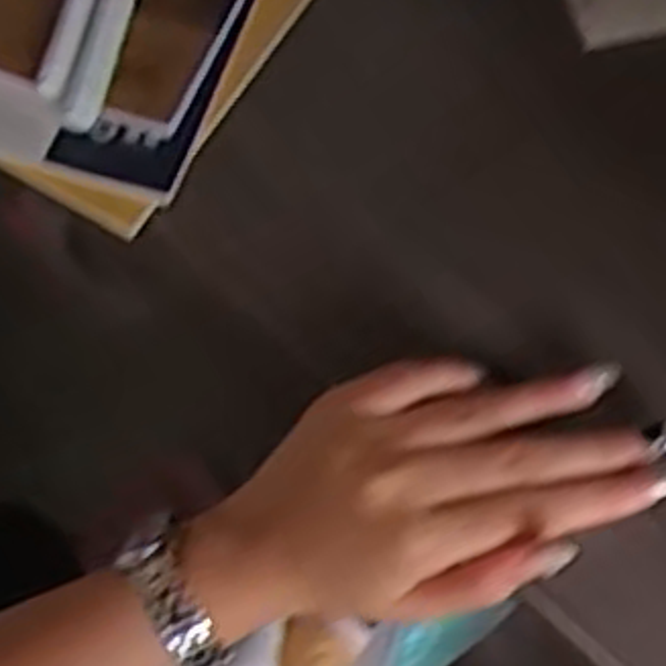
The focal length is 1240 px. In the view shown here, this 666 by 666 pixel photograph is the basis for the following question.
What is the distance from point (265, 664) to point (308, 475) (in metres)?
0.228

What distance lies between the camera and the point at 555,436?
42.3cm

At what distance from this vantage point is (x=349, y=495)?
0.410 metres

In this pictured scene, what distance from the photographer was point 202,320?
1.042 m

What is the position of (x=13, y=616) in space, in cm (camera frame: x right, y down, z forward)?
(-11.7, 10.4, 44.7)

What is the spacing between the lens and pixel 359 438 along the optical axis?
41.5cm

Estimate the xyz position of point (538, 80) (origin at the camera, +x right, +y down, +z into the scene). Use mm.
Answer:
(82, -101, 501)

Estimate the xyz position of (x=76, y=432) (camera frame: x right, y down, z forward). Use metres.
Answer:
(-0.224, 0.087, 1.070)

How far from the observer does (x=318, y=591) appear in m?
0.438

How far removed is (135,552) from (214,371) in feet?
2.029

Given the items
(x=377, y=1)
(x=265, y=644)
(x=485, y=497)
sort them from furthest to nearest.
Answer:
1. (x=265, y=644)
2. (x=377, y=1)
3. (x=485, y=497)

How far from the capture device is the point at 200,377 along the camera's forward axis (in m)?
1.066

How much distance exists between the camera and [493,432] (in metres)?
0.420

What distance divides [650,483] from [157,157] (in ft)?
0.705

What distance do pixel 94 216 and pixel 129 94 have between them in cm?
5.0

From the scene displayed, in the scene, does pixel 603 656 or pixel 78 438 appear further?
pixel 78 438

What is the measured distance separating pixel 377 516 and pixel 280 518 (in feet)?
0.151

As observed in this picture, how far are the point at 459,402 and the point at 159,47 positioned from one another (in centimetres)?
18.3

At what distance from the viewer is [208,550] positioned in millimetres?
449

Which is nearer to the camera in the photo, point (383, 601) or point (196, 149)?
point (383, 601)

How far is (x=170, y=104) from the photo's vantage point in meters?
0.466

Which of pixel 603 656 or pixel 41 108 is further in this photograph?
pixel 41 108

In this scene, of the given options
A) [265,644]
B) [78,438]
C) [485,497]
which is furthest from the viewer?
[78,438]
